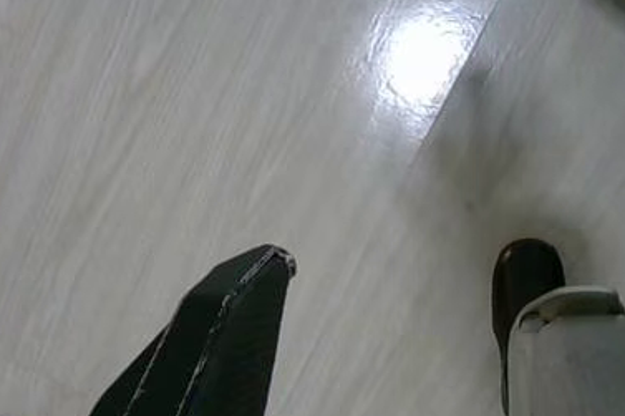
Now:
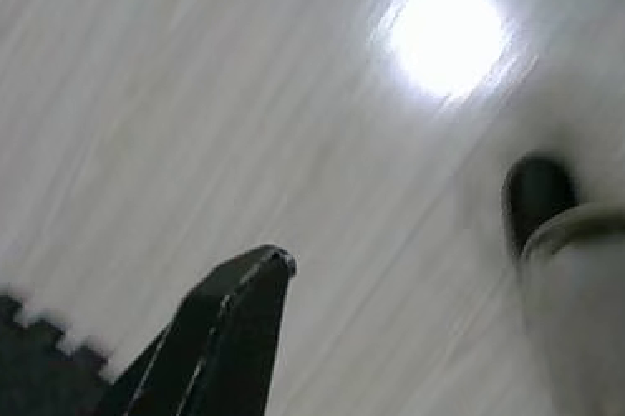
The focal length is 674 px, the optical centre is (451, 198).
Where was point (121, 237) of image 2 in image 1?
hidden
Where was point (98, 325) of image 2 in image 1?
out of view
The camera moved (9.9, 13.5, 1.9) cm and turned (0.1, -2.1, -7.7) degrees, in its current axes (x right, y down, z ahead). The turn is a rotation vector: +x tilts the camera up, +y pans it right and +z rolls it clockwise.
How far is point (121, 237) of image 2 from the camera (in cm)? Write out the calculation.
Match in image 1: hidden, so can't triangulate
Depth by eye ~ 67.6 cm
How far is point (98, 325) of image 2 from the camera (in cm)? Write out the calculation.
Match in image 1: out of view, so can't triangulate
Depth by eye ~ 68.6 cm
